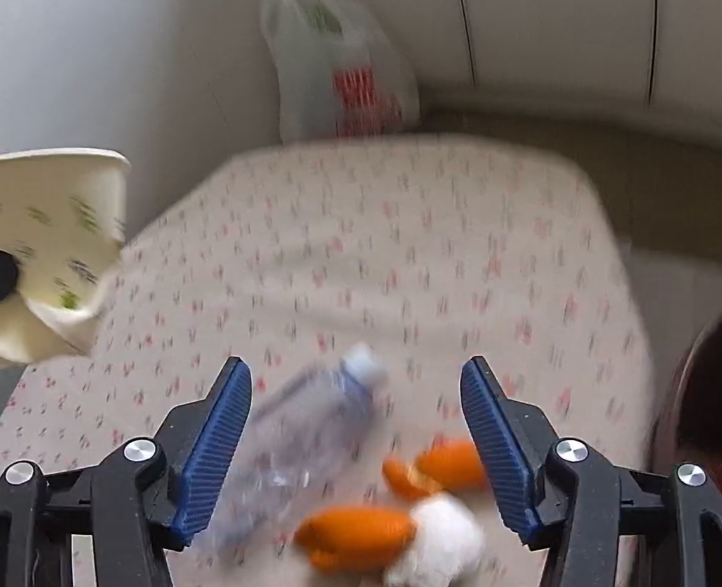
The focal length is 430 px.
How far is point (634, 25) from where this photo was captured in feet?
1.903

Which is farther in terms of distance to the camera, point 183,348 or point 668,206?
point 668,206

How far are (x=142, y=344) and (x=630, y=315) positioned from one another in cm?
45.4

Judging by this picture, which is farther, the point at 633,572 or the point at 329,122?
the point at 329,122

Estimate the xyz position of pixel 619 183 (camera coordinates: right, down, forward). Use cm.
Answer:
(50.6, -20.4, 71.9)

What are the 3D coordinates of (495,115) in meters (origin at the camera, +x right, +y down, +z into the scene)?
(0.314, -0.407, 0.911)

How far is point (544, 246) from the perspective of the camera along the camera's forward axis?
35.8cm

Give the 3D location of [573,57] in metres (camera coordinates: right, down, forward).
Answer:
(0.433, -0.465, 0.704)

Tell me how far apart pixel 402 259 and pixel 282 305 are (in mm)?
116

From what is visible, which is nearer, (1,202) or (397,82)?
(1,202)

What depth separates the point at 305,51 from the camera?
737 mm

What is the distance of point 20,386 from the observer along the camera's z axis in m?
0.398

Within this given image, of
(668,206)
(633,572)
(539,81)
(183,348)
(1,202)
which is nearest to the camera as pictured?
(1,202)

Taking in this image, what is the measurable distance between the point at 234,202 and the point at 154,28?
0.393 metres

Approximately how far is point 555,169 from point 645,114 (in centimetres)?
54.7

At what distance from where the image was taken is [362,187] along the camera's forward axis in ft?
1.539

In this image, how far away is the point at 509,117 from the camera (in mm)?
898

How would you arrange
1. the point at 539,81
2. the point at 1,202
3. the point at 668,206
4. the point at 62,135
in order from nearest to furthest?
1. the point at 1,202
2. the point at 62,135
3. the point at 668,206
4. the point at 539,81

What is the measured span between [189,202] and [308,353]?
1.063 feet

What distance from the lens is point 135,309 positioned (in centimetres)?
44.1

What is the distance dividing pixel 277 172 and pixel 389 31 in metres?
0.541

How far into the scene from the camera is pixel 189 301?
0.427 metres

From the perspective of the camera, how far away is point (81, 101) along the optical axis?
0.514 m
